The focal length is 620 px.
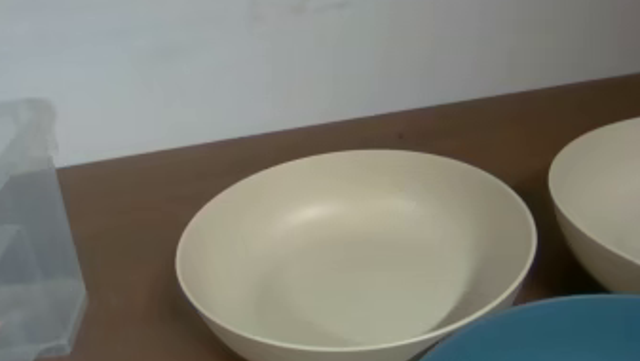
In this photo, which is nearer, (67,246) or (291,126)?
(67,246)

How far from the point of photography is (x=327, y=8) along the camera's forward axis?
1.906ft

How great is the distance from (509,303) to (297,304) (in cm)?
13.1

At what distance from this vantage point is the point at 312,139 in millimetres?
599

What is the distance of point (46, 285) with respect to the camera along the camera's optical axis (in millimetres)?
338

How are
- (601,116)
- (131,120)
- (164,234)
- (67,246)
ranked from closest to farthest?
(67,246) → (164,234) → (601,116) → (131,120)

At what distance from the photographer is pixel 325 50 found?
0.599 meters

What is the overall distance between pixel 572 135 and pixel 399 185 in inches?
7.24

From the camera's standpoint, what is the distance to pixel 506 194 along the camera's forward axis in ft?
1.247

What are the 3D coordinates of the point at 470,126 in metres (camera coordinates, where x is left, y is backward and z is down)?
(-0.134, -0.581, -0.048)

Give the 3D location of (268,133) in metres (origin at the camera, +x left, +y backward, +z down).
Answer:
(0.053, -0.621, -0.046)

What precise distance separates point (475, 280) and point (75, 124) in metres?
0.424

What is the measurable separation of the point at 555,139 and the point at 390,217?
183 mm

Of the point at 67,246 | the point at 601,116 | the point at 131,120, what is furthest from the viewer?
the point at 131,120

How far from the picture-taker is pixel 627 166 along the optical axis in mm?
438

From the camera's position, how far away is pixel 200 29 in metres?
0.575

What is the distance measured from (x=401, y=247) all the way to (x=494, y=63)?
0.283 meters

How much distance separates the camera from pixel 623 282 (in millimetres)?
326

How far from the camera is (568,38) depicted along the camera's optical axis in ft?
2.039

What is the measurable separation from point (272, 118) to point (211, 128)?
0.204 feet

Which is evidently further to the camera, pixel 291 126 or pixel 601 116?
pixel 291 126

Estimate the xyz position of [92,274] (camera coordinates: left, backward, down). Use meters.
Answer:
(0.166, -0.431, 0.069)

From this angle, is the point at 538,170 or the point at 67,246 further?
the point at 538,170
